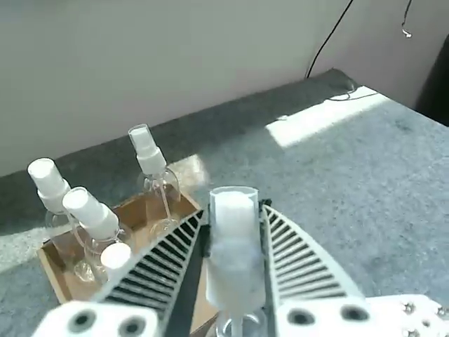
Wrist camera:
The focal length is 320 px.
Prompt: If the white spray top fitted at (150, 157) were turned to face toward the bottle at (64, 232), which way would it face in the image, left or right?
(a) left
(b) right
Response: (a) left

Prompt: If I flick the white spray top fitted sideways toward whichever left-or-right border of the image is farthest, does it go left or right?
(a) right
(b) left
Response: (a) right

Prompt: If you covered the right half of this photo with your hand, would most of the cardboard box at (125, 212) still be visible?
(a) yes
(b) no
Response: (a) yes

